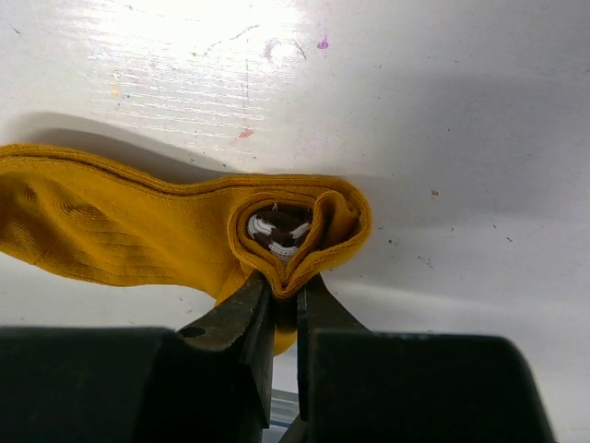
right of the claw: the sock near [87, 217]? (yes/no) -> No.
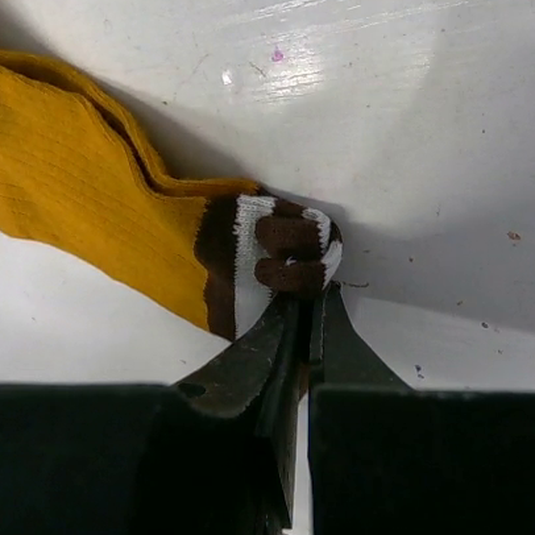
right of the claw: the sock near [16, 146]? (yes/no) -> No.
